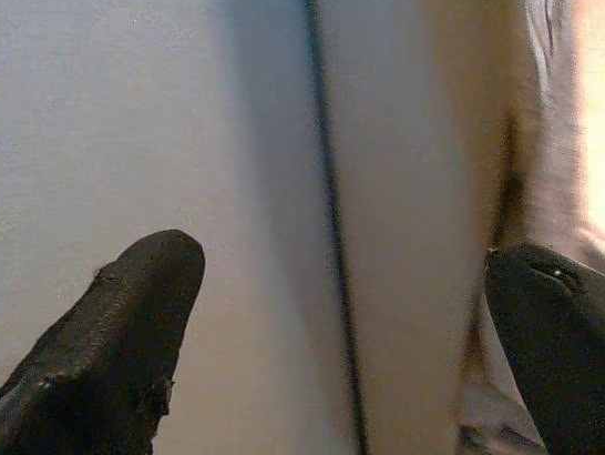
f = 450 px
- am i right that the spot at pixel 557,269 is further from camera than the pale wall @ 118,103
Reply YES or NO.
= NO.
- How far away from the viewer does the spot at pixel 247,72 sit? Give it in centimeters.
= 31.5
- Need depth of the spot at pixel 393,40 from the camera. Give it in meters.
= 0.324
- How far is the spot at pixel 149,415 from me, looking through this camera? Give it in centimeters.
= 7.6
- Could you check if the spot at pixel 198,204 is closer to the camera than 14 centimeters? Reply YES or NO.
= NO.
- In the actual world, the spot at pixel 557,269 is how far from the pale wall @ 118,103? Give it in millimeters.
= 212
